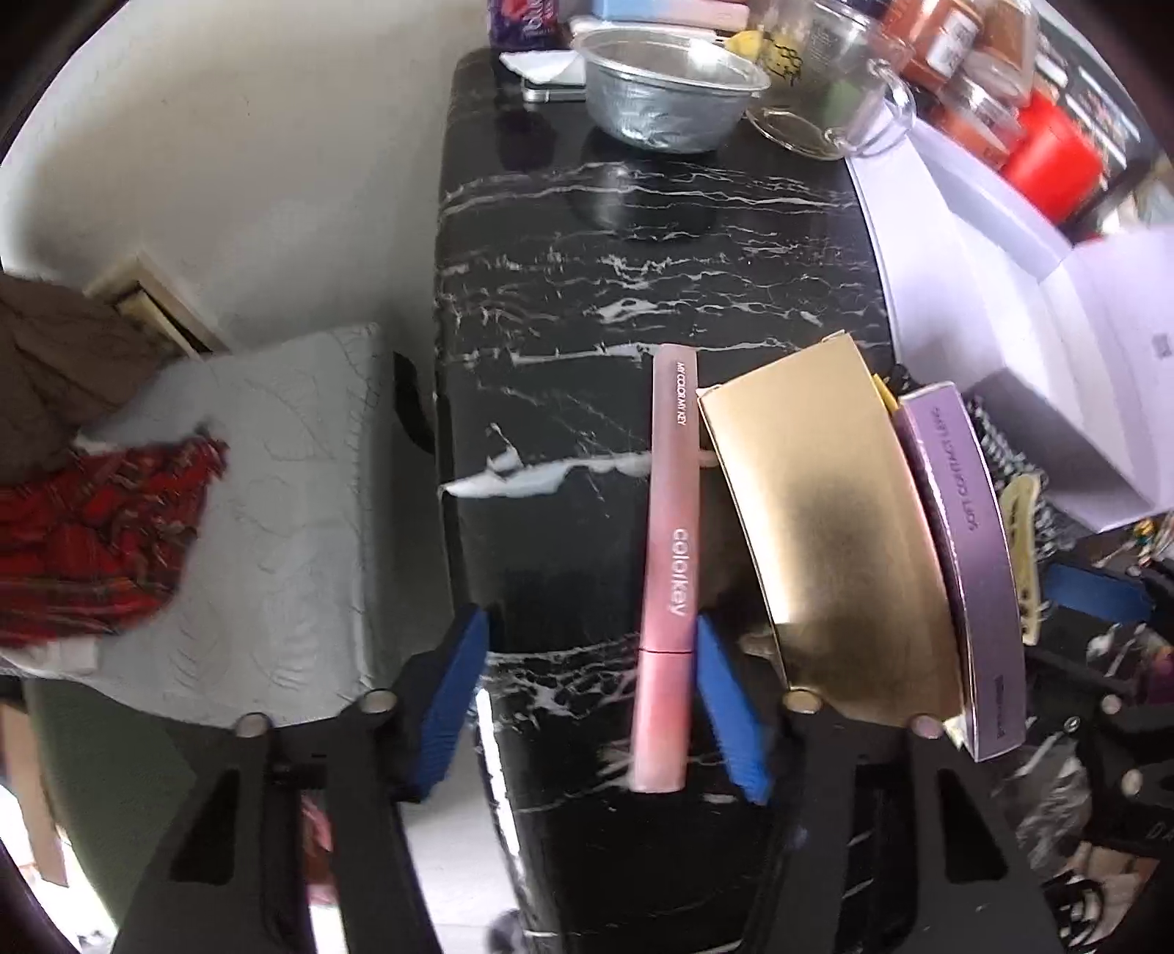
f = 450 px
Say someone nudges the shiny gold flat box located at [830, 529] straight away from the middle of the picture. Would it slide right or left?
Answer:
right
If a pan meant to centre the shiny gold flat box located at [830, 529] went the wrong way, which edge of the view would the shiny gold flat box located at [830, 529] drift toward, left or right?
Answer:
right
